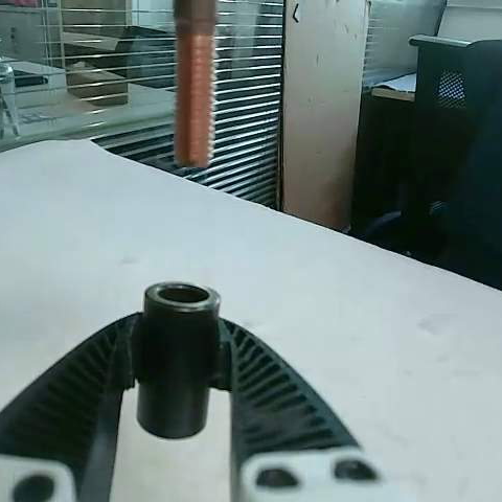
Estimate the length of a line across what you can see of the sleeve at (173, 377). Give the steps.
Physical size ≈ 4.2 cm
Edge pixels: (169, 438), (181, 282)
Size in the image = √((181 - 169)² + (438 - 282)²) = 156 px
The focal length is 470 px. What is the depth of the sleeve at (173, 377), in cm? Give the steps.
Distance from the camera = focal length · physical size / size in the image = 470 · 4.2 / 156 = 12.7 cm
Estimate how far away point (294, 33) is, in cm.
138.4
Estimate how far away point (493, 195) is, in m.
0.488
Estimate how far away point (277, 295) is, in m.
0.388
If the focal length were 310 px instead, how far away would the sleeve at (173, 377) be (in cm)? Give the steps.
Distance from the camera = focal length · physical size / size in the image = 310 · 4.2 / 156 = 8.3 cm
